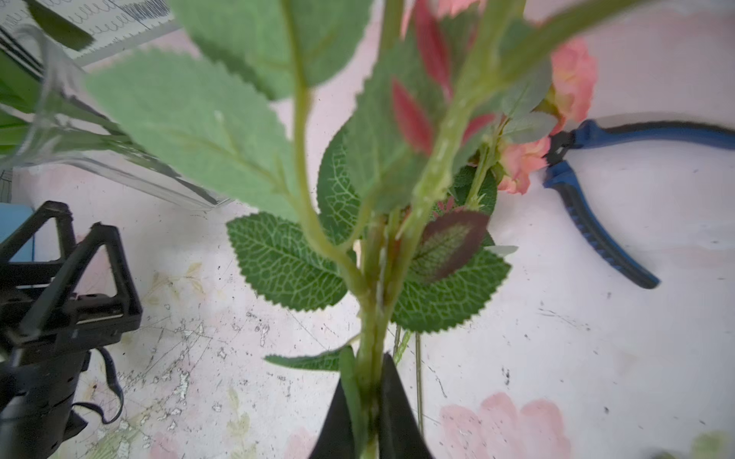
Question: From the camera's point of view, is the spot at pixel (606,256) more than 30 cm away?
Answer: No.

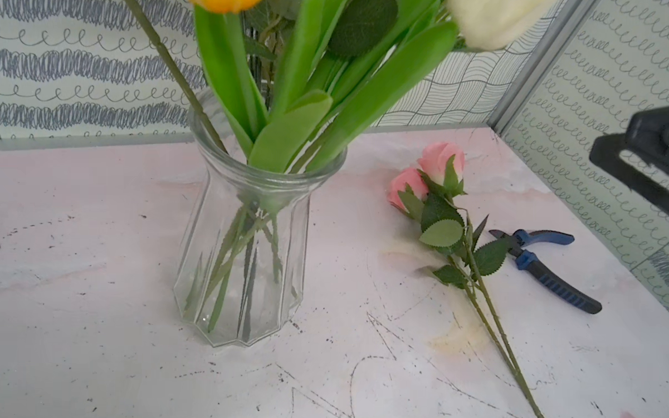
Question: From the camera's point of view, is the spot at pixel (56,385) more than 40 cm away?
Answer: No.

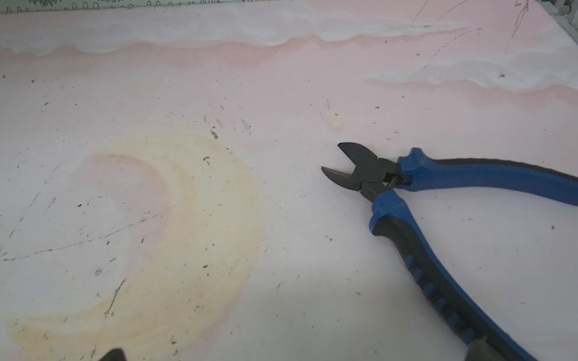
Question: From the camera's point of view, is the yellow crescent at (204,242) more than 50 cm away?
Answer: No.

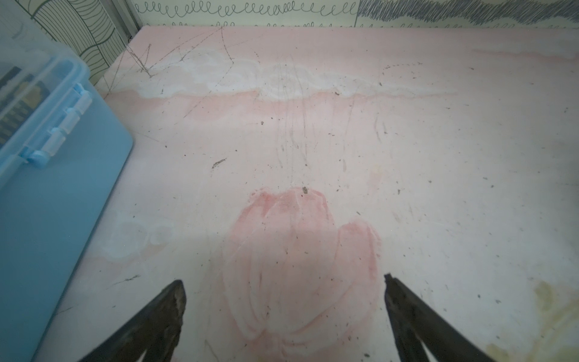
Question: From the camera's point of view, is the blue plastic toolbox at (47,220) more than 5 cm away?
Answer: Yes.

